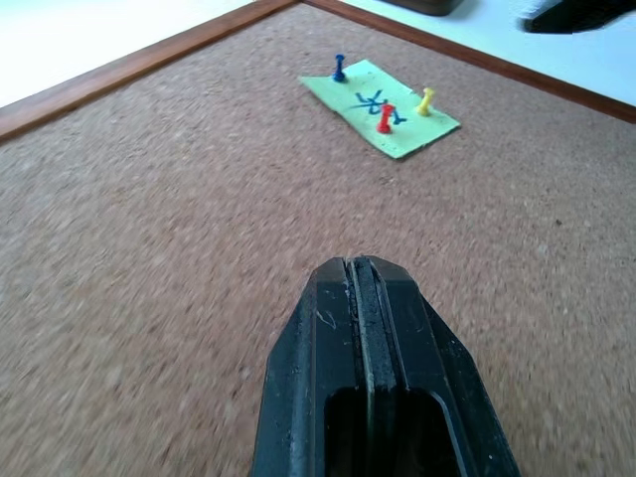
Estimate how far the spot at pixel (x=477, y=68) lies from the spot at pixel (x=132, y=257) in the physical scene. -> 237 mm
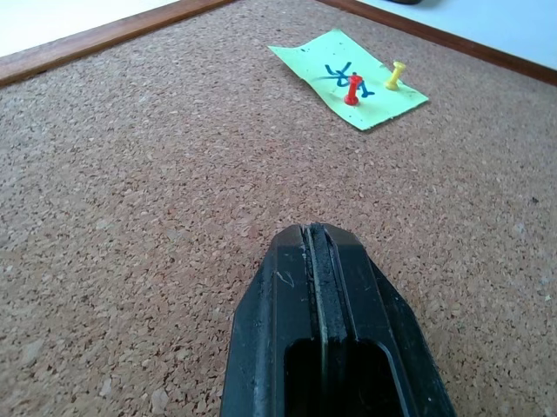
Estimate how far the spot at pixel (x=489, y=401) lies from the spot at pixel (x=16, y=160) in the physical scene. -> 166 mm
